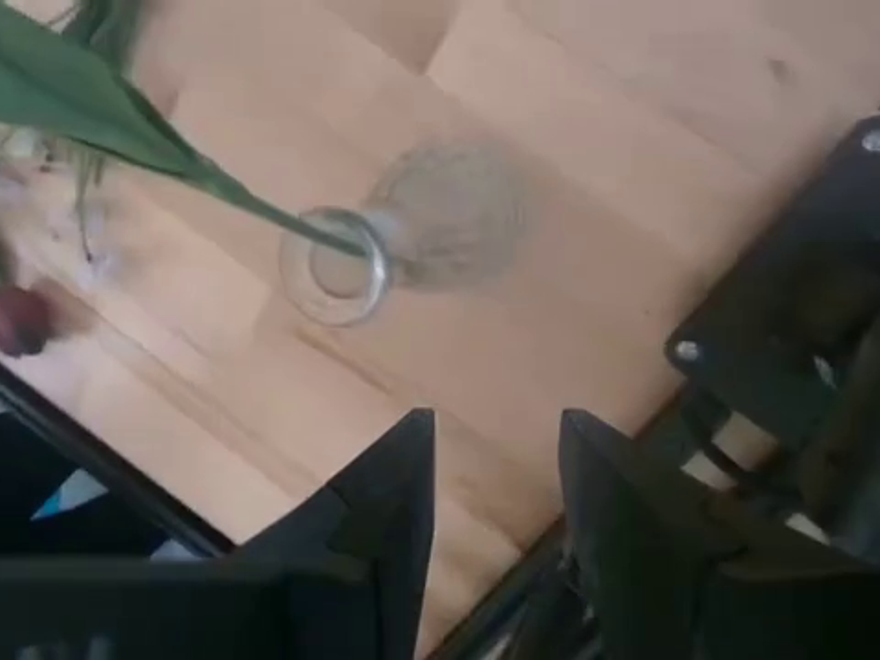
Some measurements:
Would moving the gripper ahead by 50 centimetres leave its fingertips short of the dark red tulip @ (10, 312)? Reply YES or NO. NO
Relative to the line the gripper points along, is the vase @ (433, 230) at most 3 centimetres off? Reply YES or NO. YES
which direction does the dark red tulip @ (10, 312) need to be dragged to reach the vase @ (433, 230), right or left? right
